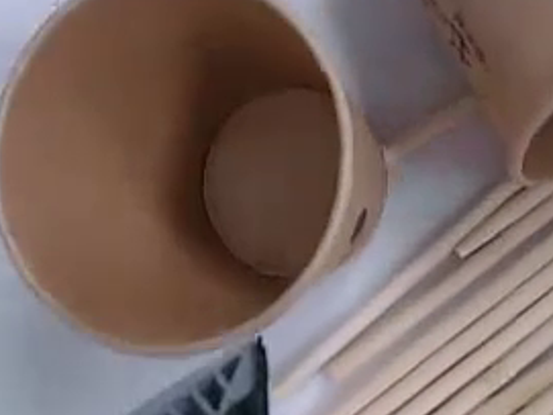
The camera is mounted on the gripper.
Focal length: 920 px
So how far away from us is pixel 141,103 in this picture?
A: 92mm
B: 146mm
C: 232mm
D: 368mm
C
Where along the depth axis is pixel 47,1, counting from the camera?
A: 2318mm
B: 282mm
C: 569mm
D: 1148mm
B
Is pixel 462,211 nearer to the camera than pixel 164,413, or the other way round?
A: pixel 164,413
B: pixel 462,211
A
